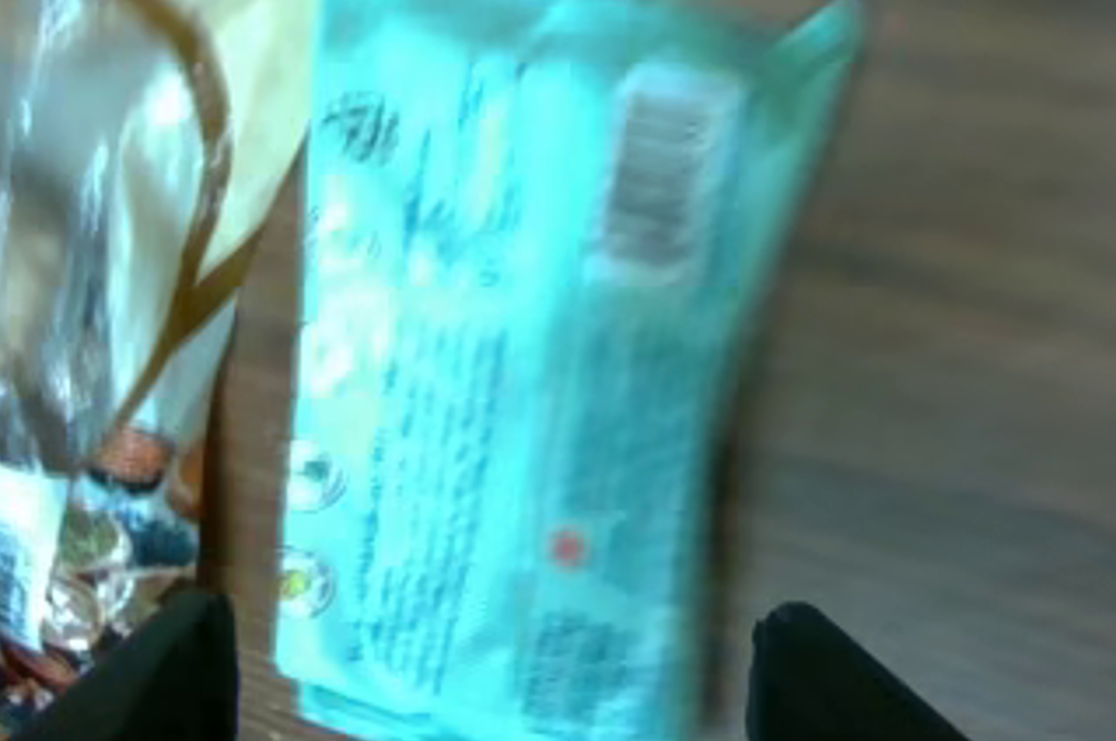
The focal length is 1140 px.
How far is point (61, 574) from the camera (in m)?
0.206
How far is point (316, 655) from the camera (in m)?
0.186
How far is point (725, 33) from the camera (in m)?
0.165
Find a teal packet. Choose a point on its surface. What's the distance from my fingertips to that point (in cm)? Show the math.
Where the fingertips would meet: at (502, 656), depth ≈ 9.5 cm
Teal packet: at (564, 124), depth ≈ 16.3 cm
Forward = object depth - fingertip depth = 16.3 - 9.5 = 6.8 cm
Right of the fingertips ≈ 0.9 cm
Down from the fingertips ≈ -5.1 cm
Total distance = √(forward² + right² + down²) = √(6.8² + 0.9² + (-5.1)²) = 8.5 cm
